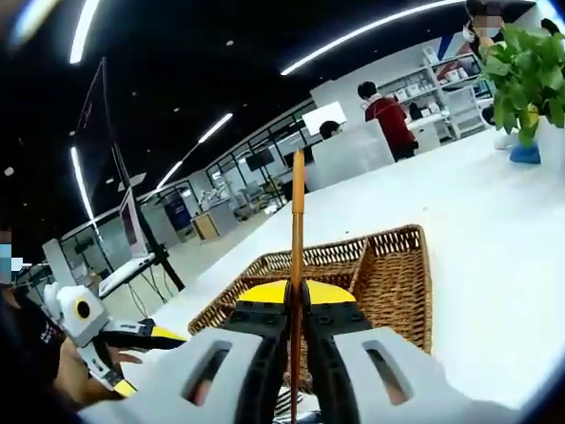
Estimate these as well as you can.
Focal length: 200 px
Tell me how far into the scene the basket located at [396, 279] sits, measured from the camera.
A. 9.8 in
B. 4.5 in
A

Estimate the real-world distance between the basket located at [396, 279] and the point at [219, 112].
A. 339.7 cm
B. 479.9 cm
B

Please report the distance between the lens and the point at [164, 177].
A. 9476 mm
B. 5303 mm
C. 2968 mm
B

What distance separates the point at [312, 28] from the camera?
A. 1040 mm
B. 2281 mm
B

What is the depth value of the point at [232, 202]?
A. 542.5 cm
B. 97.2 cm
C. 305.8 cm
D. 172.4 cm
A

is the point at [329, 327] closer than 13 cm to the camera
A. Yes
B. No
A

